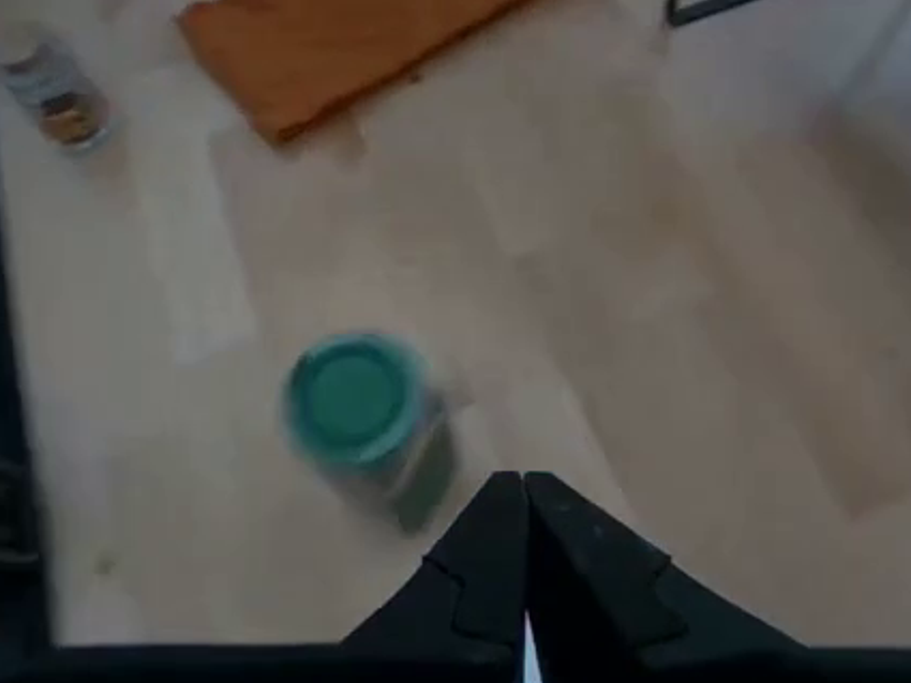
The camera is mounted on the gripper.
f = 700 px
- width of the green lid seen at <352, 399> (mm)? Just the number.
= 42
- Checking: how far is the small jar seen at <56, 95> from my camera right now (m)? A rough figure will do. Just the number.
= 0.37
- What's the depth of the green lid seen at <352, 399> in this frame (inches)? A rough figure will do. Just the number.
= 8
